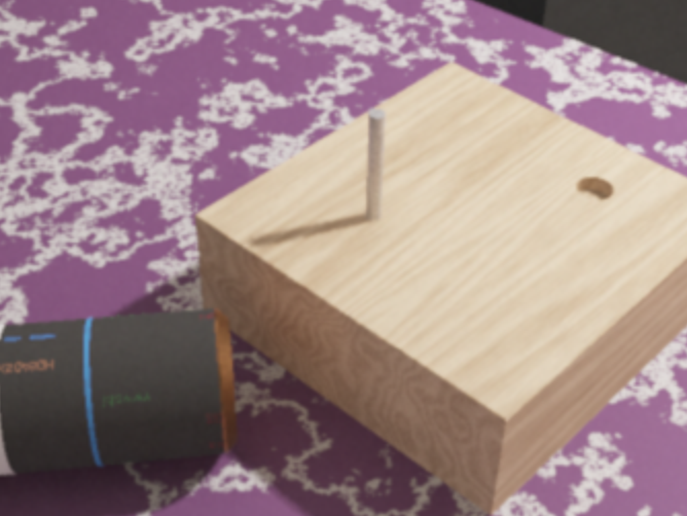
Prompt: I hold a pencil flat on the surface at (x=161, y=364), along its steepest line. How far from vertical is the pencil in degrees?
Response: 62 degrees

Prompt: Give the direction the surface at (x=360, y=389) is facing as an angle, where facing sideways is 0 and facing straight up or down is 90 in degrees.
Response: 0 degrees

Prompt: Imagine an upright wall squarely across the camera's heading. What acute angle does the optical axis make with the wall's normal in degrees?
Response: 41 degrees

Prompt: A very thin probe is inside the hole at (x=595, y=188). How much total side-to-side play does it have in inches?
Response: 0.6 inches

